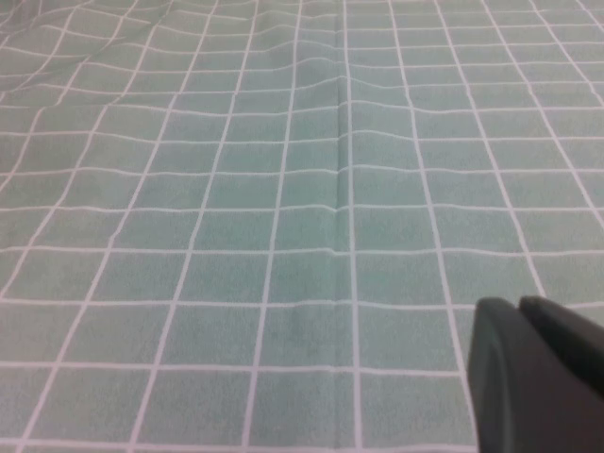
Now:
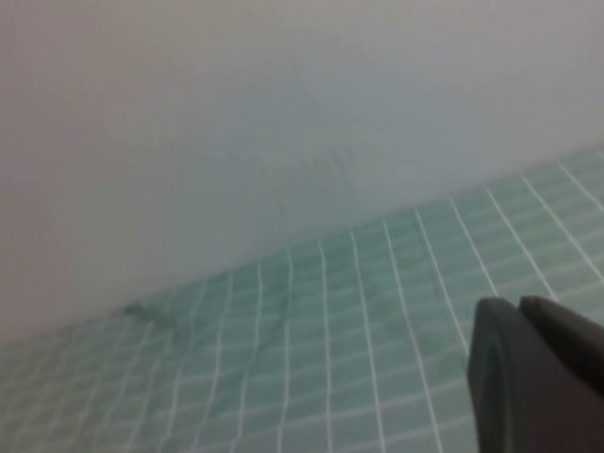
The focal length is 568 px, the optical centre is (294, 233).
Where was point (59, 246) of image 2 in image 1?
out of view
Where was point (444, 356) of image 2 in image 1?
[322, 88]
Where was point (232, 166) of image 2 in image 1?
out of view
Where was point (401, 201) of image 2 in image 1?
out of view
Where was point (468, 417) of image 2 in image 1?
[327, 138]
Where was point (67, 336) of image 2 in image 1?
out of view
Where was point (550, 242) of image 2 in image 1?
[473, 30]
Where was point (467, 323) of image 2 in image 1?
[359, 70]
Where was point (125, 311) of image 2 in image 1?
out of view
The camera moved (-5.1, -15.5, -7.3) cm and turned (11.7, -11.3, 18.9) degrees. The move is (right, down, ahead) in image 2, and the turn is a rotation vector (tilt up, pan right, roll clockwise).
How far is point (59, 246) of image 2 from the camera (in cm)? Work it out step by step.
Match in image 1: out of view, so can't triangulate
Estimated depth ≈ 83.3 cm
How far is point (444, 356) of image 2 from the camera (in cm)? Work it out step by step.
Match in image 1: (322, 88)
Lens distortion: small
Without the rotation = (322, 88) rotated by (-11.7, 11.3, -18.9) degrees = (403, 184)
Shift in y = 184 - 356 = -172 px
Pixels from centre = 184 - 233 = -49 px
Depth = (focal length * move down - pixels from centre * move ahead) / shift = (568 * (-15.5) - (-49) * (-7.3)) / (-172) = (-8804 - 357.7) / (-172) = -9161.7 / (-172) = 53.3 cm
